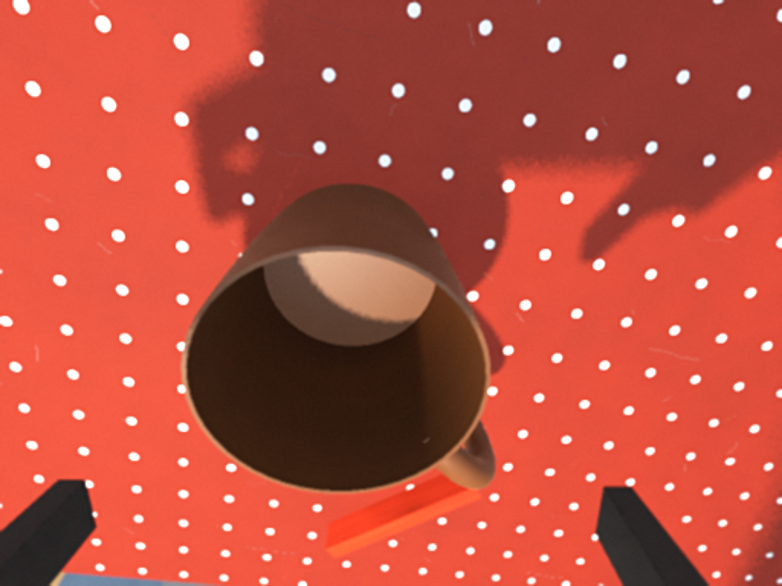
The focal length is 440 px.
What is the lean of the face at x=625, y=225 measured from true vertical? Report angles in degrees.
90°.
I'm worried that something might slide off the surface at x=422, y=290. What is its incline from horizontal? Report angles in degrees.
1°.
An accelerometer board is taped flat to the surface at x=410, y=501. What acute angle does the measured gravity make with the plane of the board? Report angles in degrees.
0°.
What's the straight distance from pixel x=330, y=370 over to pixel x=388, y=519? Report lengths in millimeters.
99 millimeters.
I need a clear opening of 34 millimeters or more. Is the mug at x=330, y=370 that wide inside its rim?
Yes.
